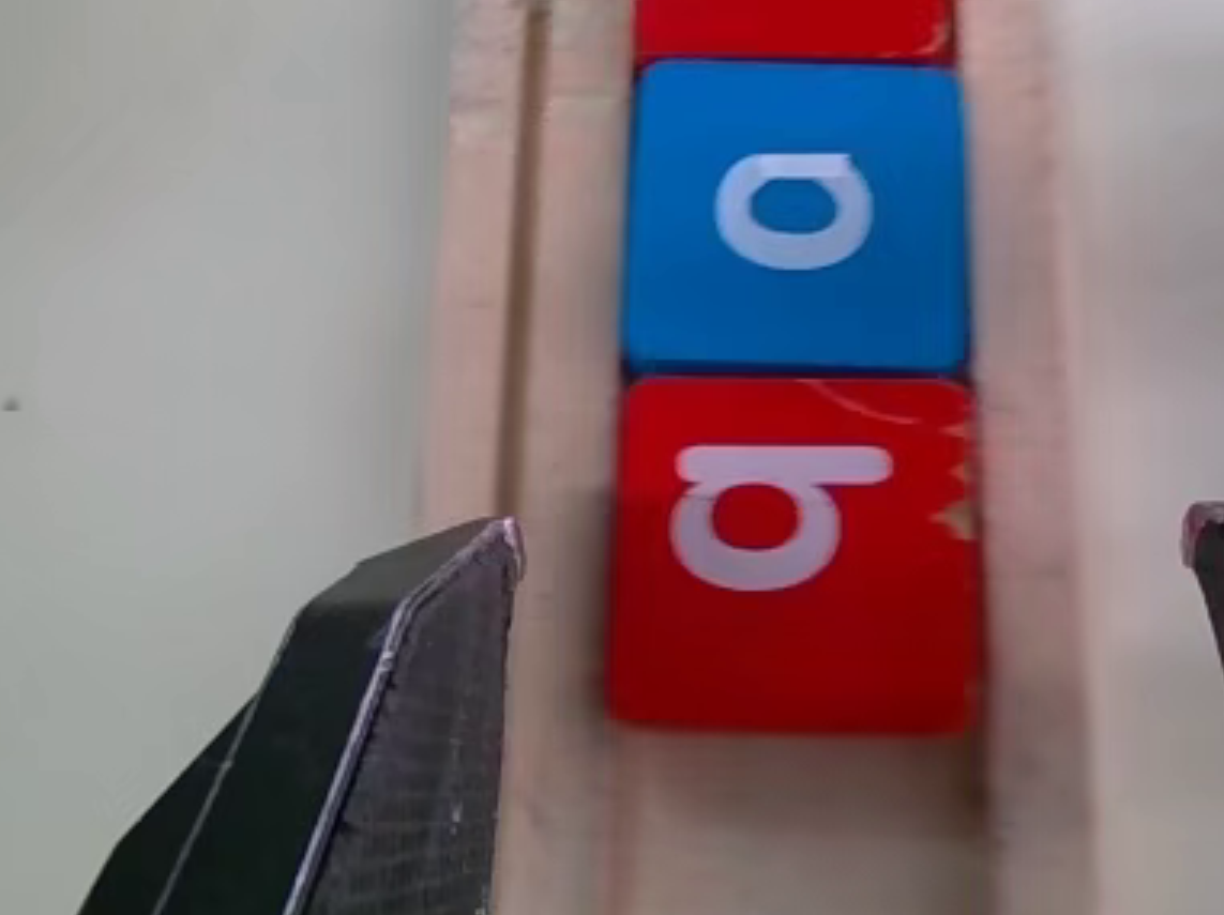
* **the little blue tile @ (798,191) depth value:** 5.0 in
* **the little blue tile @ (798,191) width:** 1.3 in
